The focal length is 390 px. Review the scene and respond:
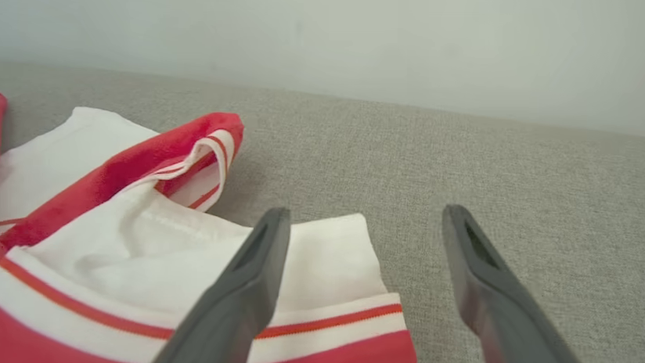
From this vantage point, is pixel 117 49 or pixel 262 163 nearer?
pixel 262 163

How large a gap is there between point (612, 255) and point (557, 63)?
27.8cm

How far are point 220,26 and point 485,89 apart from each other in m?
0.32

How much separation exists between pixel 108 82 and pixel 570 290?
15.22 inches

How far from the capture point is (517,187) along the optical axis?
22.8 cm

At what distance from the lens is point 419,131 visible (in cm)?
28.3

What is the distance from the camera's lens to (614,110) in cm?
39.4

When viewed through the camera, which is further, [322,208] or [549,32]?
[549,32]

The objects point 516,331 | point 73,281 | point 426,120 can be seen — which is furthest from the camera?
point 426,120

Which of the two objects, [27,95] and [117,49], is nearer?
[27,95]

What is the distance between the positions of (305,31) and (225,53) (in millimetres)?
109

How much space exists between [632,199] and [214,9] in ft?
1.48

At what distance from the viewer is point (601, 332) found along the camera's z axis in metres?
0.15

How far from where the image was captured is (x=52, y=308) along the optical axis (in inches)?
5.61

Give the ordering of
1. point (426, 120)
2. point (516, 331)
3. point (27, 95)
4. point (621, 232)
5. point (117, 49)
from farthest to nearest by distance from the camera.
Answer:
1. point (117, 49)
2. point (27, 95)
3. point (426, 120)
4. point (621, 232)
5. point (516, 331)

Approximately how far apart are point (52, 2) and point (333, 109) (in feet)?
1.37

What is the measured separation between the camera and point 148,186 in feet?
0.60

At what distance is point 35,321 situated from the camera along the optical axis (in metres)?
0.14

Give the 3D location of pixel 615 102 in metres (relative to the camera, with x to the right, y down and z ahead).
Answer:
(0.328, -0.091, 0.388)

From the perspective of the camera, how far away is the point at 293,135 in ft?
0.92

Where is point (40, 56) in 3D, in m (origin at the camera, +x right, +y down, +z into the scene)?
(-0.375, -0.166, 0.570)

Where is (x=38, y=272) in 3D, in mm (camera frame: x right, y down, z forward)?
(-103, 34, 151)

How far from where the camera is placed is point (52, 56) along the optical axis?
1.849 feet
